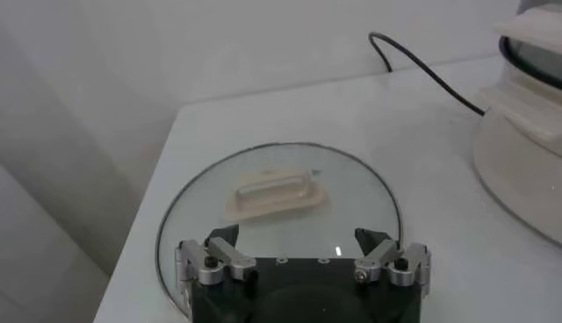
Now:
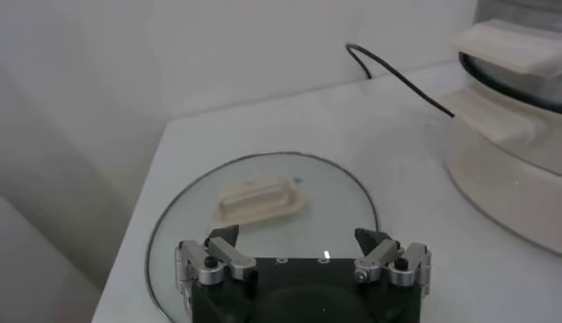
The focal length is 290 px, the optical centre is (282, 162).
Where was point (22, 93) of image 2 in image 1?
[35, 71]
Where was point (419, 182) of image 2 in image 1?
[444, 180]
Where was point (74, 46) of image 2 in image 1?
[89, 24]
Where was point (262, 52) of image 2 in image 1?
[282, 39]
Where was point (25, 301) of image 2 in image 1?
[33, 281]
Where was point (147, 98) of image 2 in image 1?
[161, 82]
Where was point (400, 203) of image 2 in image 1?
[424, 201]
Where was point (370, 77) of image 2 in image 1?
[390, 70]
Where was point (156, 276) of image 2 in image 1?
[167, 265]
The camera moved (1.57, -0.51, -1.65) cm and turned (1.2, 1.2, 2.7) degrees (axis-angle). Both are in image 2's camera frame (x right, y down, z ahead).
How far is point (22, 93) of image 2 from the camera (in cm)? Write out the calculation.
Same point in image 1: (35, 71)
Lens distortion: small
Corrected for the turn = (35, 71) rotated by (-1.2, -1.2, -2.7) degrees = (22, 88)
Disparity in y = 88 - 93 = -5 px, too small to triangulate
Depth by eye ≈ 55.0 cm
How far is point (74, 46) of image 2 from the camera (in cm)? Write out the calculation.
Same point in image 1: (89, 24)
Lens distortion: small
Corrected for the turn = (89, 24) rotated by (-1.2, -1.2, -2.7) degrees = (76, 39)
Disparity in y = 39 - 46 = -7 px, too small to triangulate
Depth by eye ≈ 51.9 cm
